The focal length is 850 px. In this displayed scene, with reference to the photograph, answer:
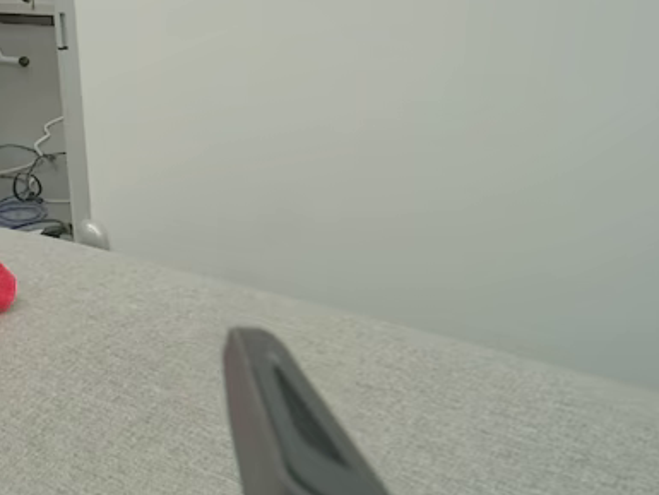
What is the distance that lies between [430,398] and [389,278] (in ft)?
1.102

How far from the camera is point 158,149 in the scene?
77.9 cm

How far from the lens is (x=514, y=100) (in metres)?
0.634

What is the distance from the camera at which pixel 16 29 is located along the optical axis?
2992 mm

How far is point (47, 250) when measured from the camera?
531 mm

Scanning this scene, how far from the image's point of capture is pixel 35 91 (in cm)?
228.5

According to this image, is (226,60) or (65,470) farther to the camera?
(226,60)

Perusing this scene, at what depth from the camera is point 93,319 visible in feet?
1.419

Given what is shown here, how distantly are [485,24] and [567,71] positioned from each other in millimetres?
58

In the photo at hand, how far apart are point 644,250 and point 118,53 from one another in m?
0.432

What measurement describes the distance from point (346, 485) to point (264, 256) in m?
0.691

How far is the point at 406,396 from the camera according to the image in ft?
1.282

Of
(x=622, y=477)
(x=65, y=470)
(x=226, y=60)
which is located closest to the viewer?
(x=65, y=470)

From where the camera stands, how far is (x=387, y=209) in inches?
27.70

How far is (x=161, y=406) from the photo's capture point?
361 mm

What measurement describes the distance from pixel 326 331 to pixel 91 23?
0.451 m

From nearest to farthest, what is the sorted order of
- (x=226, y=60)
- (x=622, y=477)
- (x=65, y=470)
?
(x=65, y=470)
(x=622, y=477)
(x=226, y=60)

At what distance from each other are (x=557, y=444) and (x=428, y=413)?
4.6 cm

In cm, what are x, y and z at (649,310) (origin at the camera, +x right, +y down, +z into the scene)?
(19.9, 4.3, 65.3)

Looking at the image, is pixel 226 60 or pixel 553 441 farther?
pixel 226 60

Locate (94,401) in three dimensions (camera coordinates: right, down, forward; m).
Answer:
(-0.099, 0.068, 0.361)

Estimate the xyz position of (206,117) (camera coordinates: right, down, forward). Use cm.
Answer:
(-10.3, -11.3, 74.2)
